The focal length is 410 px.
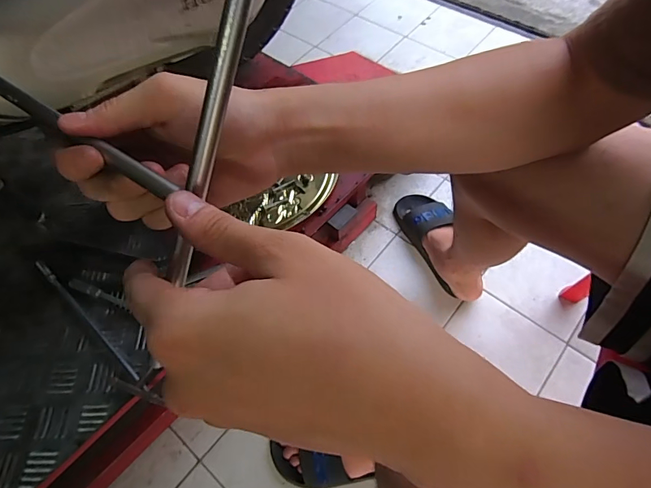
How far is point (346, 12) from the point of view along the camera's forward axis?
4.447 feet

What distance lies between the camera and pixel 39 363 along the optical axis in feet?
1.68

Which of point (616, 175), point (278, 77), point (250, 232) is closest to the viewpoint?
point (250, 232)

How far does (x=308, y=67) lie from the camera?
113.5 cm

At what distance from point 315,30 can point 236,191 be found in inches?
48.27

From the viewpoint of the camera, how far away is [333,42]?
1.29 metres

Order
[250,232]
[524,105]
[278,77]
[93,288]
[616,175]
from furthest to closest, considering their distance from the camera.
[278,77], [93,288], [616,175], [524,105], [250,232]

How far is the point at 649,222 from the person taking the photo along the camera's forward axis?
1.105 ft

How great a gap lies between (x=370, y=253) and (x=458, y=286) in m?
0.21

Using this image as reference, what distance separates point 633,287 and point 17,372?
679mm

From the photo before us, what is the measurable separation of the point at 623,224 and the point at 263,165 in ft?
0.99

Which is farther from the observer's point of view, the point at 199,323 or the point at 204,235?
the point at 204,235

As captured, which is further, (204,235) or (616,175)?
(616,175)

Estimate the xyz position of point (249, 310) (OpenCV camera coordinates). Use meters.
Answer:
(-0.024, 0.021, 0.133)

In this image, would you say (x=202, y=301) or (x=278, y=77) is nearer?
(x=202, y=301)

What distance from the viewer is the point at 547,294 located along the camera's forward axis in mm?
845

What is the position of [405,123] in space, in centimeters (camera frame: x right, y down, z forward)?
(5.4, -8.1, 27.9)

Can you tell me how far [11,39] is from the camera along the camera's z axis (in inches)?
13.29

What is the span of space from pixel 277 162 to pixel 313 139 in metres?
0.03

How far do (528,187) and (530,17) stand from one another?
4.206 feet

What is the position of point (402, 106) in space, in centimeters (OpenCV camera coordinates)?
(5.2, -9.3, 28.0)

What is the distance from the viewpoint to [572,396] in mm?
755

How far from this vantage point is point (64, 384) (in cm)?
49.7
